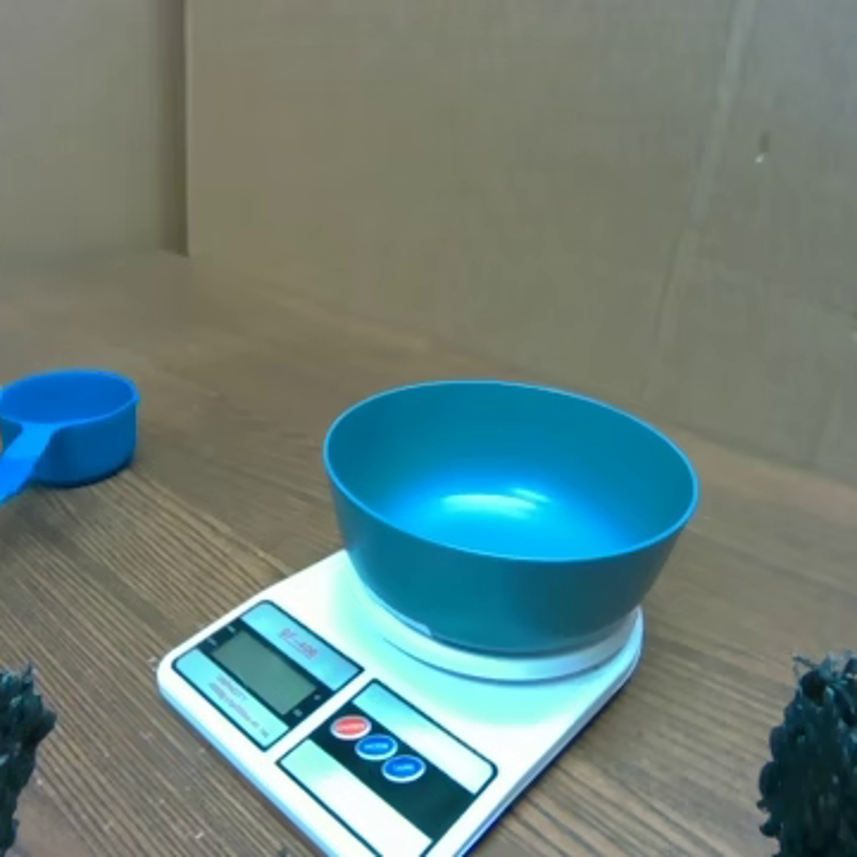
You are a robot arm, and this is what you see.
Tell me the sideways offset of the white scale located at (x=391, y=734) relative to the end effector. Left 1.0 cm
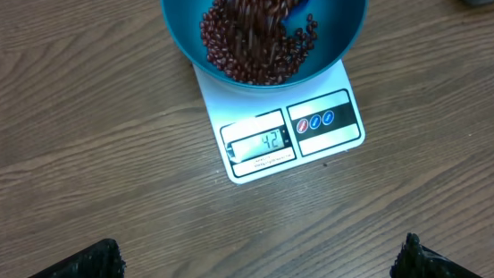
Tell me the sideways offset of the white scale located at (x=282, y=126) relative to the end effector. Right 1.9 cm
